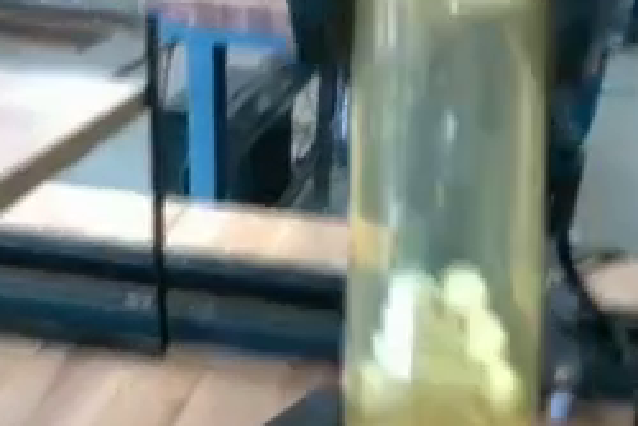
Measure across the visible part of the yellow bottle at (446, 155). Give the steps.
Physical span ~ 2.3 cm
Endpoints: (350, 152), (544, 160)
Apparent span = sqrt((544 - 350)**2 + (160 - 152)**2) = 194 px
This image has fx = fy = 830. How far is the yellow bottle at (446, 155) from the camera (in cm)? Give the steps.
Depth = focal length * physical span / apparent span = 830 * 2.3 / 194 = 9.8 cm
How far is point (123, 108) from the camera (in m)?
0.348
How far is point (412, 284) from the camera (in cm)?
9.3
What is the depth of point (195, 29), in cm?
136.0
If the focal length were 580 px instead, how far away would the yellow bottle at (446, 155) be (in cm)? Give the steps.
Depth = focal length * physical span / apparent span = 580 * 2.3 / 194 = 6.9 cm
